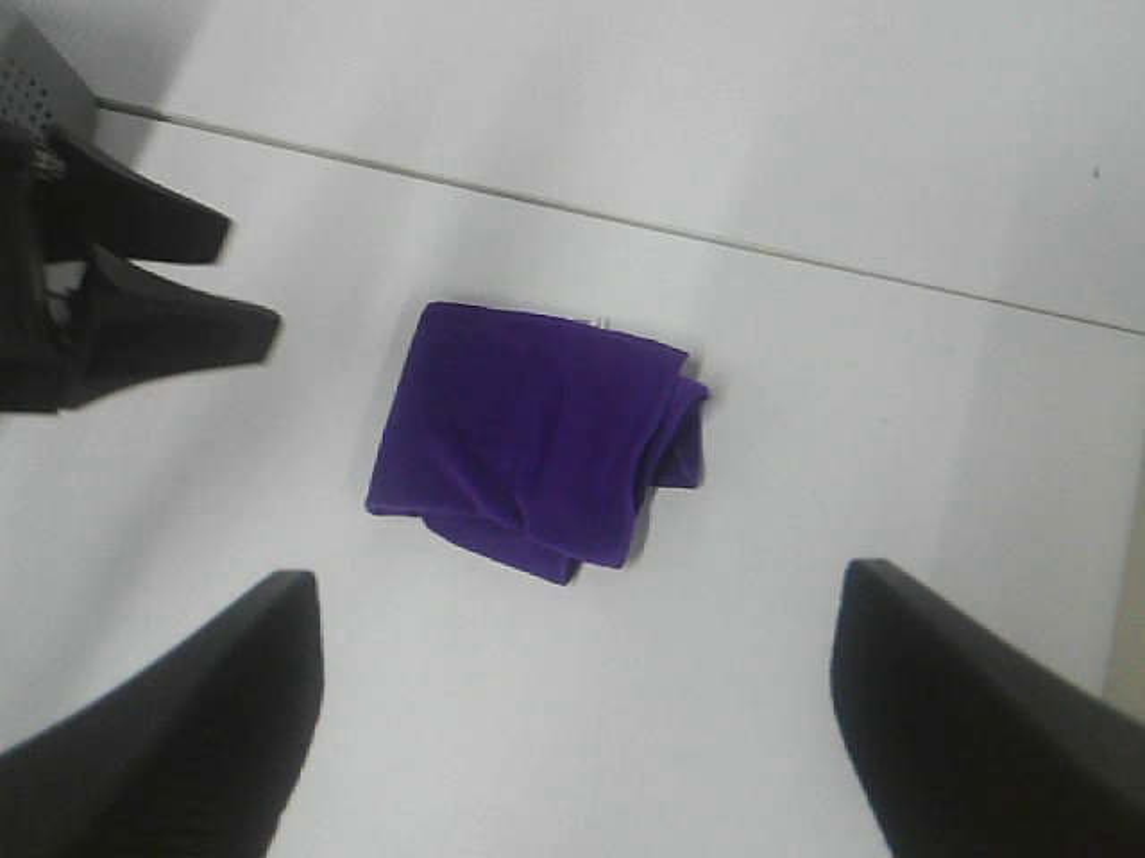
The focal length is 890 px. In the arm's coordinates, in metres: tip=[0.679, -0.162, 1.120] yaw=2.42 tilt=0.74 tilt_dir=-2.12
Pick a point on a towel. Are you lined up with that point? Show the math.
Towel: at (539, 438)
Going straight down, the gripper lands at: (669, 712)
Offset right in the image ≈ -0.064 m
Offset up in the image ≈ 0.142 m
Image right, in the arm's axes = (cos(yaw), sin(yaw)) = (cos(2.42), sin(2.42)) = (-0.751, 0.661)
Image up, in the arm's axes = (-sin(yaw), cos(yaw)) = (-0.661, -0.751)
Move = offset right × image right + offset up × image up = -0.064 × (-0.751, 0.661) + 0.142 × (-0.661, -0.751) = (-0.046, -0.149) m
New position = tip + move = (0.679, -0.162) + (-0.046, -0.149) = (0.633, -0.311) m
Length of the move = √((-0.046)² + (-0.149)²) = 0.156 m
Lined up (within 0.02 m)? 0.156 ≥ 0.02, so no
